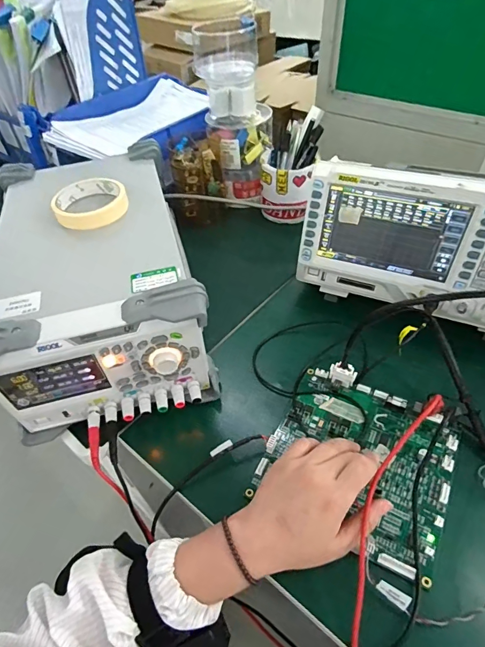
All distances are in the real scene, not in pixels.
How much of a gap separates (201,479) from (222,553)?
0.321 ft

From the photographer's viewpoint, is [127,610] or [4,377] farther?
[4,377]

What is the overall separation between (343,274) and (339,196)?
0.100m

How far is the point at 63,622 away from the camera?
0.957 ft

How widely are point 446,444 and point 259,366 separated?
0.228 metres

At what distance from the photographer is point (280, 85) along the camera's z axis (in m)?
2.208

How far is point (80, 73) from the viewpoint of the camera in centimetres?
80.8

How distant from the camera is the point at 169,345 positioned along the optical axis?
38.4 cm

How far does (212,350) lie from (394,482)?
26.5cm

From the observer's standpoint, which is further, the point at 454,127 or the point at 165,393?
the point at 454,127

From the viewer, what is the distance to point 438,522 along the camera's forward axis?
351mm

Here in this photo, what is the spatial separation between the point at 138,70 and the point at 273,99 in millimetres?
1342

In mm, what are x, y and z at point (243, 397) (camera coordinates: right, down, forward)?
(1, 92, 466)

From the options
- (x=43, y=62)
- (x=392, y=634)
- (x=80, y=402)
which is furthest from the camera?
(x=43, y=62)

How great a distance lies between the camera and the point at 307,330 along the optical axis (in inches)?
20.33

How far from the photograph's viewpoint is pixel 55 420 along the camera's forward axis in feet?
1.416

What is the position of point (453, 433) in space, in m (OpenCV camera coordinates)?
(0.225, 0.119, 0.409)

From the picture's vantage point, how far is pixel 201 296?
0.366 metres

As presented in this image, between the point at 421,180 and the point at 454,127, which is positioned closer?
the point at 421,180

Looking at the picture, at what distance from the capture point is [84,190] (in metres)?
0.525

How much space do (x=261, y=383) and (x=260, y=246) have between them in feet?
1.094

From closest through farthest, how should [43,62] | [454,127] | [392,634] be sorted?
[392,634]
[43,62]
[454,127]

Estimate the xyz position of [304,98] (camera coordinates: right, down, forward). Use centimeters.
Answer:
(31.9, -114.7, 209.4)
